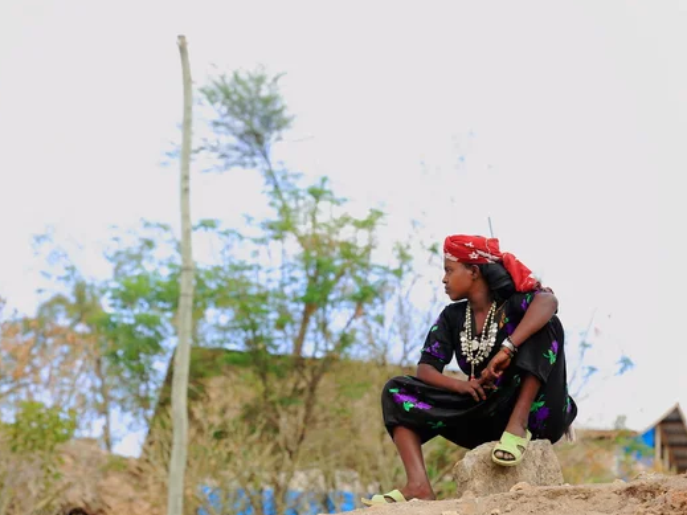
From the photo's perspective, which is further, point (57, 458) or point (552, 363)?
point (57, 458)

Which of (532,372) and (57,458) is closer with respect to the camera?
(532,372)

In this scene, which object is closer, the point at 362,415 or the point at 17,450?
the point at 17,450

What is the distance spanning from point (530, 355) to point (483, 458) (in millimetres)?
514

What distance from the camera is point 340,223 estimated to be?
1886cm

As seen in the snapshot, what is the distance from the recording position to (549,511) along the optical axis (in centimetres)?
404

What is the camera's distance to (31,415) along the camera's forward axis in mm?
12693

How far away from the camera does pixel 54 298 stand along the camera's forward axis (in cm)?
2415

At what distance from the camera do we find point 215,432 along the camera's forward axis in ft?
55.4

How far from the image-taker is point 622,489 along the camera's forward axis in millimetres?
4038

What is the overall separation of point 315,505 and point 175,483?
7.58m

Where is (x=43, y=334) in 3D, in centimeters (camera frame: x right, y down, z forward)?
(-616, 157, 2157)

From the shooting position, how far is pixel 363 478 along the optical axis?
15856 mm

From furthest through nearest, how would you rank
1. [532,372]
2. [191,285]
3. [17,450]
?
[17,450] → [191,285] → [532,372]

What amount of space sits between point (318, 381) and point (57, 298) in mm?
8516

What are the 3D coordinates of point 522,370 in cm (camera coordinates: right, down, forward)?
(82, 52, 485)

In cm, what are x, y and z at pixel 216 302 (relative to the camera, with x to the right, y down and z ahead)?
(-224, 79, 1862)

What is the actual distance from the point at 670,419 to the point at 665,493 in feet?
65.8

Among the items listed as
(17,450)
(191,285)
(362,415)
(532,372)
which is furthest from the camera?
(362,415)

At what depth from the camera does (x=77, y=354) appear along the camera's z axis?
20.8 metres

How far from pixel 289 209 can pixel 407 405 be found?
1430 centimetres

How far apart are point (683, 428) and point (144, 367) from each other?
37.8ft

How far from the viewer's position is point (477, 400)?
4.94m
